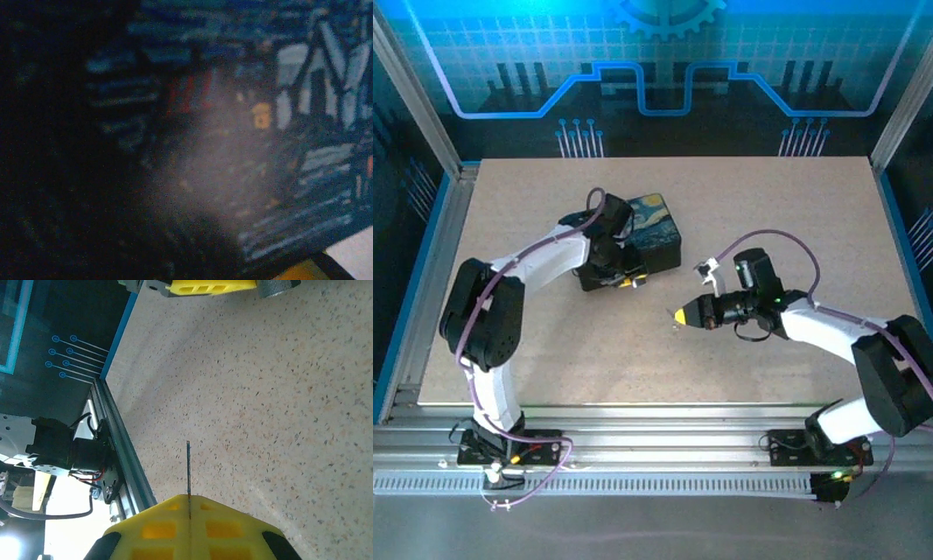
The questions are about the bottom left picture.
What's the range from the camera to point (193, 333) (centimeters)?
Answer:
31.5 cm
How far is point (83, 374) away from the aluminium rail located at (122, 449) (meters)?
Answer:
0.372 m
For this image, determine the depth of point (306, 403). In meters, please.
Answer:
0.172 m
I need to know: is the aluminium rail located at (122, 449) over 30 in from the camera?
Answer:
no
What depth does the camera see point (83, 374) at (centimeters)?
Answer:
67.5 cm
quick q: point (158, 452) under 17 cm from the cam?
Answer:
no
